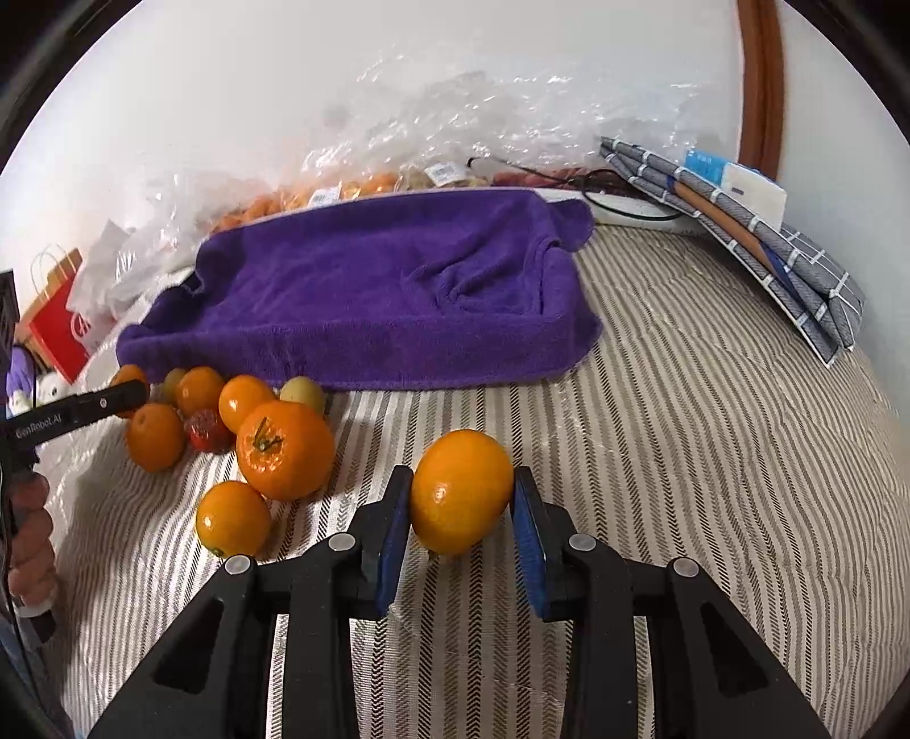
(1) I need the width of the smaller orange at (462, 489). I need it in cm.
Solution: That'd be about 3.0cm.
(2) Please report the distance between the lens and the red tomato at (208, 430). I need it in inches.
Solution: I'd estimate 5.7in.
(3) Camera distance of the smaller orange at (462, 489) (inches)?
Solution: Approximately 3.9in.
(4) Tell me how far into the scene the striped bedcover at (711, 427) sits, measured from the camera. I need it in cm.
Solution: Estimated at 14.2cm.
